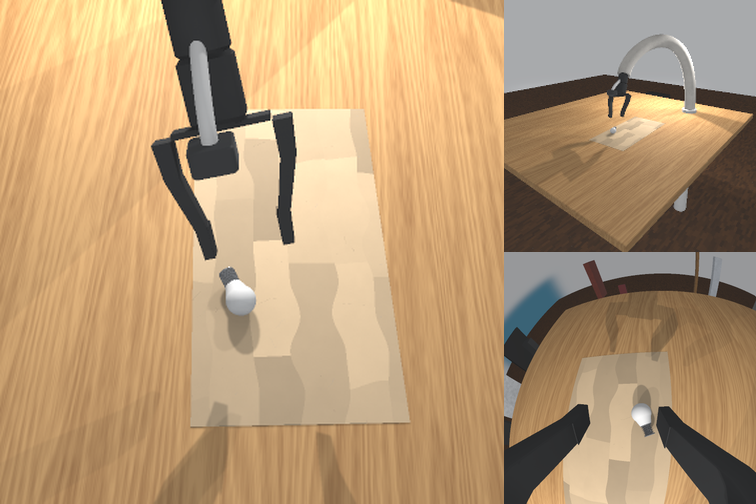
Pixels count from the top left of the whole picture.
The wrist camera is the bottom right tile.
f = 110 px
Is the bulb less than 13 cm from where the fingers end? Reply YES or NO.
Answer: YES.
